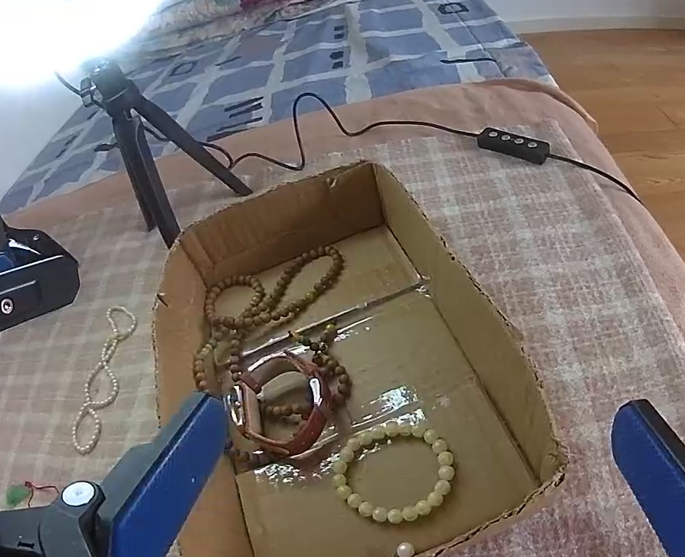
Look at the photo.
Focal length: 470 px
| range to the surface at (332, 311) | 31.9 cm |
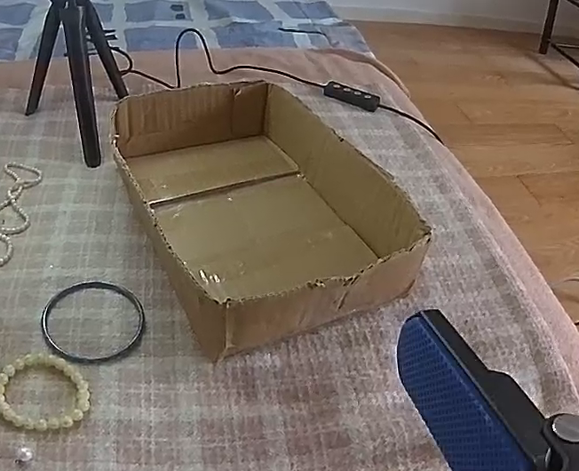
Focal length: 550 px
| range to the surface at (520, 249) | 49.7 cm |
